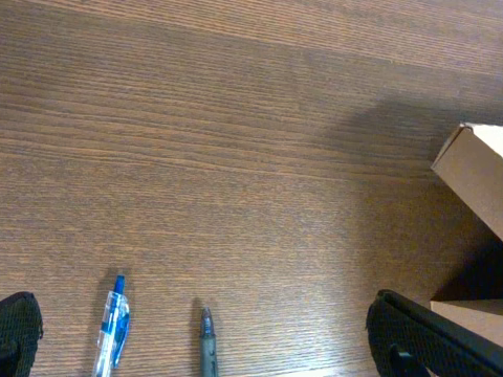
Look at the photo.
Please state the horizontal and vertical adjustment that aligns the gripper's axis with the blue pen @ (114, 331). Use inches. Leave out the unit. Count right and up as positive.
(-2.2, -3.7)
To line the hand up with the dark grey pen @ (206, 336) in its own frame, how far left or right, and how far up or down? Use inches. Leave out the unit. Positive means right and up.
(-0.1, -4.3)
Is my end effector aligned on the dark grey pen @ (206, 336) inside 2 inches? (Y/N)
N
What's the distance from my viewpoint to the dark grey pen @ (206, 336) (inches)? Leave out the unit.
8.6
